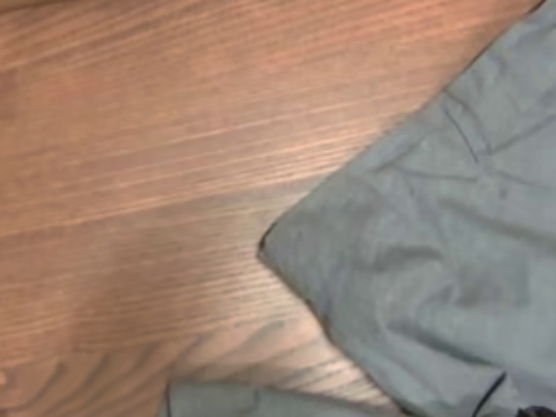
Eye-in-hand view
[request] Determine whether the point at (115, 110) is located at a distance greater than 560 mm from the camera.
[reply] No
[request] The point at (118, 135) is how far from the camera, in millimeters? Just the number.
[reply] 405
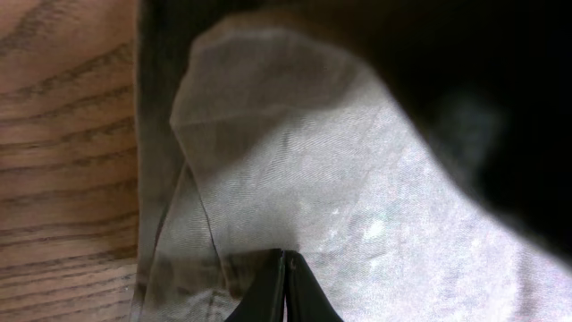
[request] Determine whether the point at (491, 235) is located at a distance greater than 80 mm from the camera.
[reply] Yes
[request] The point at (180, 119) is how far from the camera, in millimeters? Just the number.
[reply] 83
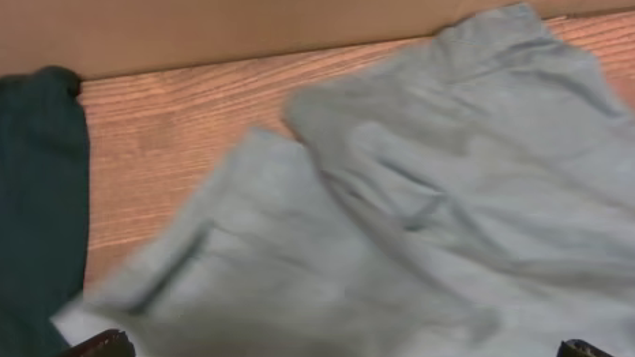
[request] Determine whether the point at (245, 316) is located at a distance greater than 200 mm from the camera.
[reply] Yes
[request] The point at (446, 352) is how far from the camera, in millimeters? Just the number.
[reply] 376
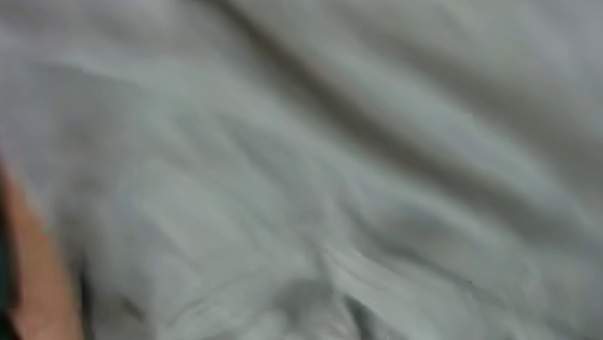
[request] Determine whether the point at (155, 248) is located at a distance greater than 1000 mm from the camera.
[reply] No
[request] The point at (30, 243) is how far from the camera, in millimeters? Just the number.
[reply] 543
